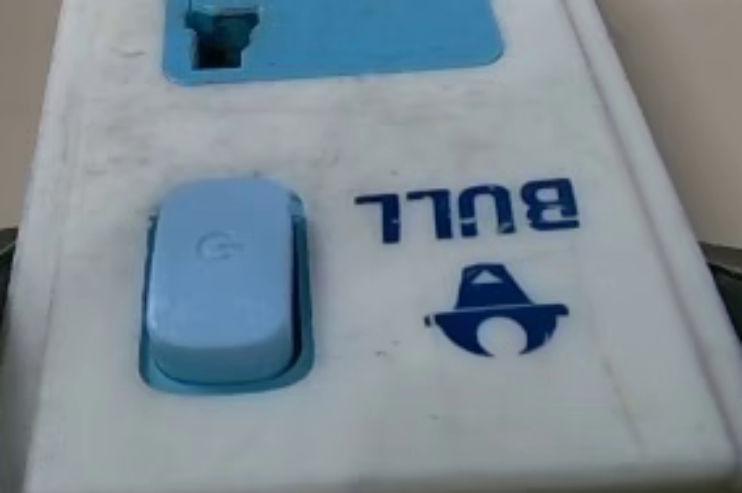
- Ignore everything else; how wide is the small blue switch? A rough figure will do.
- 1 centimetre.
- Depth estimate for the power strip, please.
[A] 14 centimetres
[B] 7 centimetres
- [B] 7 centimetres
